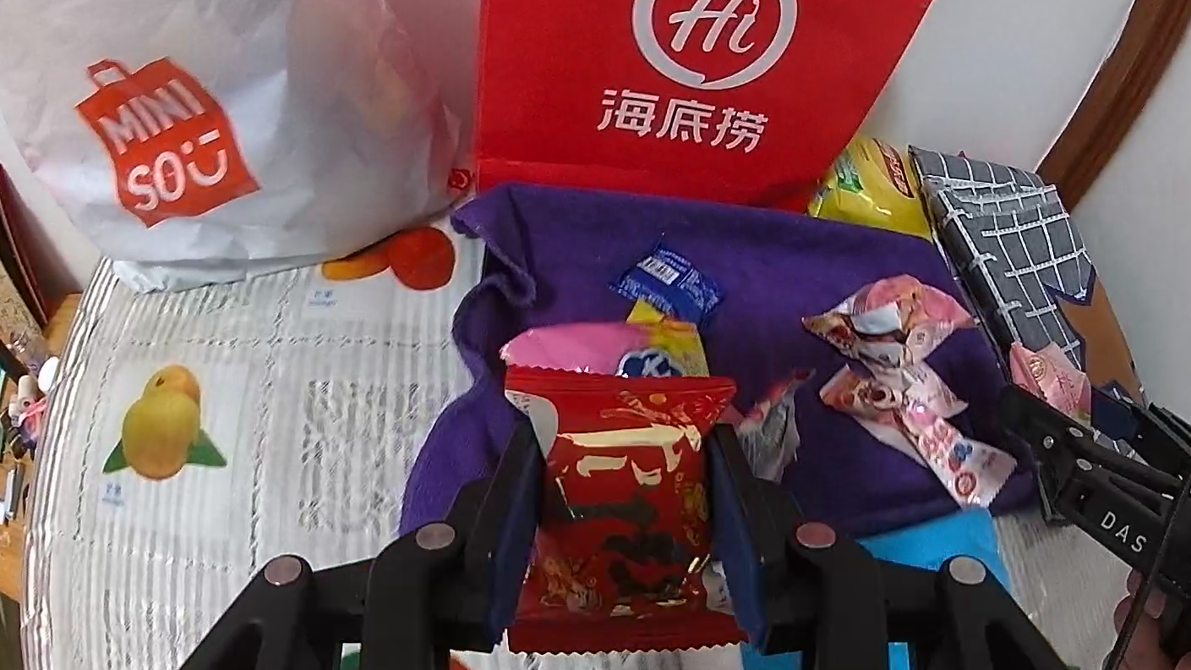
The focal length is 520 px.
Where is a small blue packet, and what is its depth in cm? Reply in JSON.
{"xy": [662, 277], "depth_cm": 29.4}
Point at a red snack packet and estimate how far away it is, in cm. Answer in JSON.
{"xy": [624, 529], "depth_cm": 10.5}
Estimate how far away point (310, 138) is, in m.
0.19
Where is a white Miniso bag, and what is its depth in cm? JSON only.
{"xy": [206, 79], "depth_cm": 14.4}
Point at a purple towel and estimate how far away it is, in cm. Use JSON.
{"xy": [554, 243], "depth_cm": 30.6}
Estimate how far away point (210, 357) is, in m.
0.22
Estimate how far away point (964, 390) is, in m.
0.30
